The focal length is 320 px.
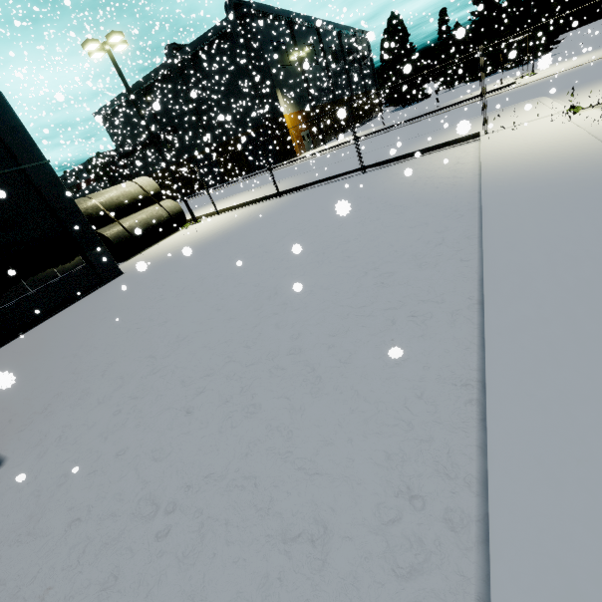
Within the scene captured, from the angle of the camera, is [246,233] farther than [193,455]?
Yes

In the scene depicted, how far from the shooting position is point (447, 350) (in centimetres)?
375

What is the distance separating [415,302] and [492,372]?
1.86 meters

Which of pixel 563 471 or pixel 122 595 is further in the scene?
pixel 122 595

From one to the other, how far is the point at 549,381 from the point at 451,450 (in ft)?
3.52

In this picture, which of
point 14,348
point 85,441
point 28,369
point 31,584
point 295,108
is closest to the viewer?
point 31,584

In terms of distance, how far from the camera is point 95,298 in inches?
492

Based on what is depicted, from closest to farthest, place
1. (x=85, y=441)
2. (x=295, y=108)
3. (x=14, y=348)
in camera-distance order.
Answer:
(x=85, y=441), (x=14, y=348), (x=295, y=108)

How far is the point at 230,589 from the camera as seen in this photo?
93.8 inches

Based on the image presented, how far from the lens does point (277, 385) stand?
4249 mm

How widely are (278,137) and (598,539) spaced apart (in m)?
45.8

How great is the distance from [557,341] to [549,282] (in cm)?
113

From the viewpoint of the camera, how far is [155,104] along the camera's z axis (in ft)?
21.9

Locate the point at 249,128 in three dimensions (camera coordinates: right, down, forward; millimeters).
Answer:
(-6742, -22682, 42379)

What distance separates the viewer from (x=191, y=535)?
2.86 meters

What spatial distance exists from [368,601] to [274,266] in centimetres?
709

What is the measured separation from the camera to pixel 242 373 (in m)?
4.76

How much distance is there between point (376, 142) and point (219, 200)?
1412cm

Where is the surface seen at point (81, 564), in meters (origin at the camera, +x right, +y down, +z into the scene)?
(-2.08, 2.50, 2.98)

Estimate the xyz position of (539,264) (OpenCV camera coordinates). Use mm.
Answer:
(3216, -487, 4297)

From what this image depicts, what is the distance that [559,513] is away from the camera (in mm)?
1998

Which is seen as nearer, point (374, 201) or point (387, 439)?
point (387, 439)

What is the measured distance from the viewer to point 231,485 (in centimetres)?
316
